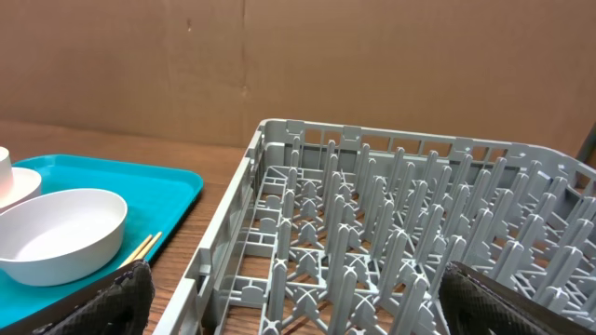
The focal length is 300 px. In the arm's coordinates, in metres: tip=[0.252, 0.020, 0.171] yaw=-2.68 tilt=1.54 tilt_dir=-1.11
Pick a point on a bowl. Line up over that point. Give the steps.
Bowl: at (60, 228)
Spot straight below the gripper: below the picture
Offset right in the picture: about -0.259 m
Offset up in the picture: about 0.205 m
Picture right, in the arm's axes = (cos(yaw), sin(yaw)) = (cos(-2.68), sin(-2.68)) = (-0.895, -0.445)
Picture up, in the arm's axes = (-sin(yaw), cos(yaw)) = (0.445, -0.895)
Move = offset right * picture right + offset up * picture up = -0.259 * (-0.895, -0.445) + 0.205 * (0.445, -0.895) = (0.323, -0.068) m
Target = tip + move = (0.252, 0.020) + (0.323, -0.068) = (0.575, -0.048) m
Distance to move = sqrt(0.323^2 + (-0.068)^2) = 0.330 m
Already lined up (within 0.02 m)? 0.330 >= 0.02, so no
